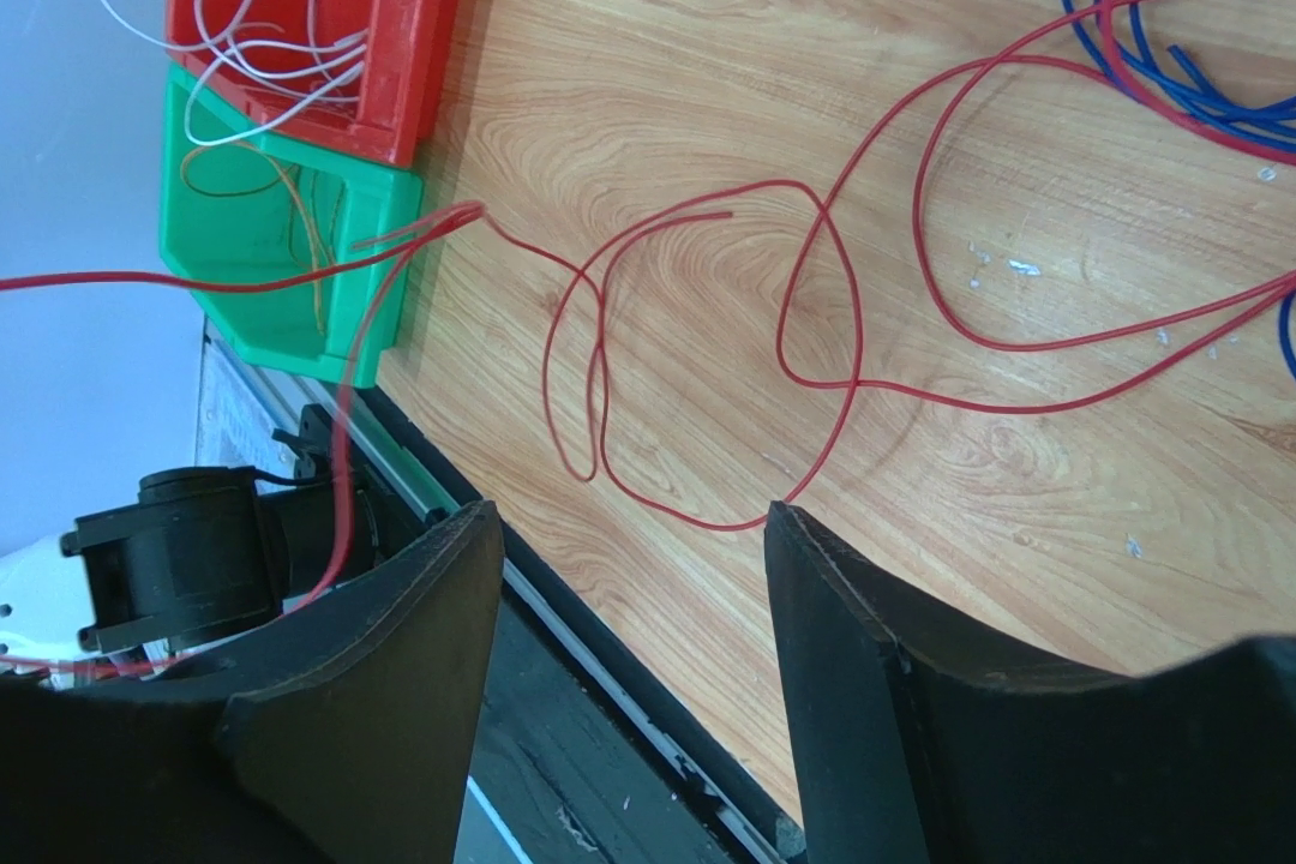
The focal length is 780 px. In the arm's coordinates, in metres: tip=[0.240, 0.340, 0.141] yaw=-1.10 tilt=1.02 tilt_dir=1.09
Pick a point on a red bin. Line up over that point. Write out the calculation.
Red bin: pixel (373, 127)
Spot straight below the gripper: (917, 449)
Error right in the picture ≈ -0.243 m
Error up in the picture ≈ 0.134 m
Picture right, in the arm's axes = (cos(yaw), sin(yaw)) = (cos(-1.10), sin(-1.10)) = (0.454, -0.891)
Picture up, in the arm's axes = (-sin(yaw), cos(yaw)) = (0.891, 0.454)
Move = error right × picture right + error up × picture up = -0.243 × (0.454, -0.891) + 0.134 × (0.891, 0.454) = (0.009, 0.277) m
New position = tip + move = (0.240, 0.340) + (0.009, 0.277) = (0.249, 0.617) m
Distance to move = √(0.009² + 0.277²) = 0.277 m
Lined up to begin with (within 0.02 m)? 0.277 ≥ 0.02, so no
